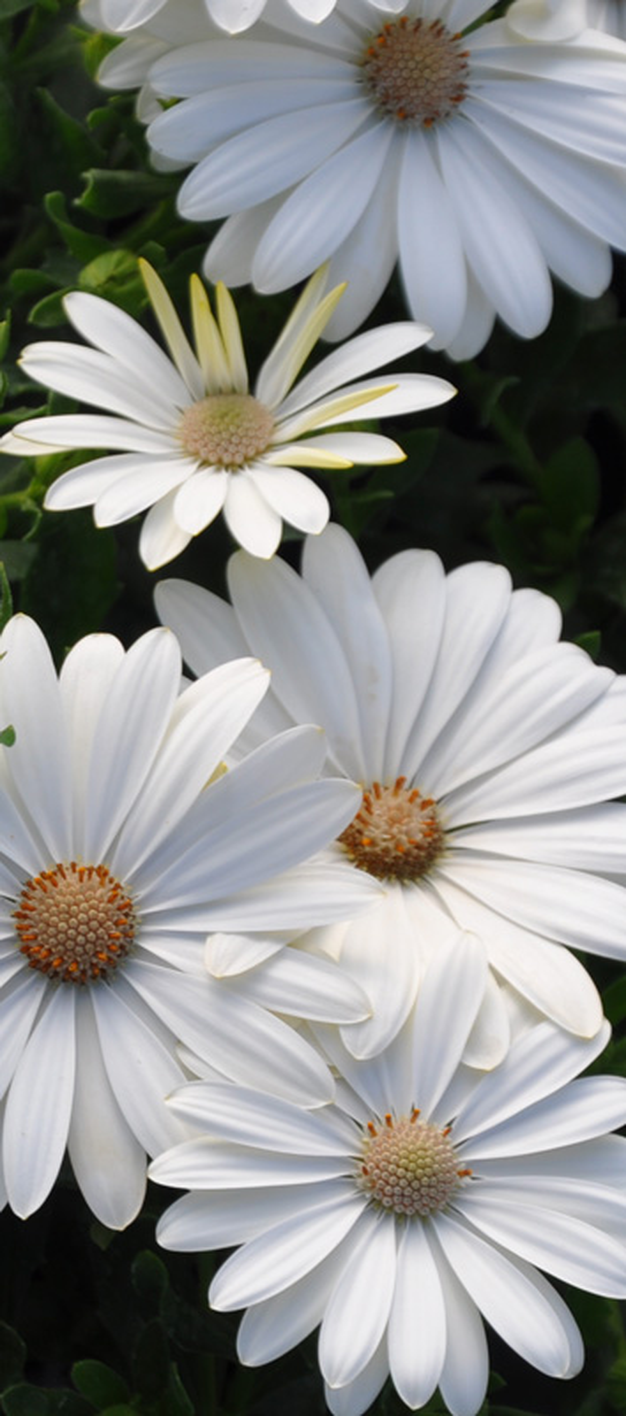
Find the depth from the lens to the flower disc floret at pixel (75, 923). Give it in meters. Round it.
0.28 m
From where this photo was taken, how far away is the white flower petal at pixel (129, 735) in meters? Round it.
0.28 m
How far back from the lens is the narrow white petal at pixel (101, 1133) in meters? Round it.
0.27 m
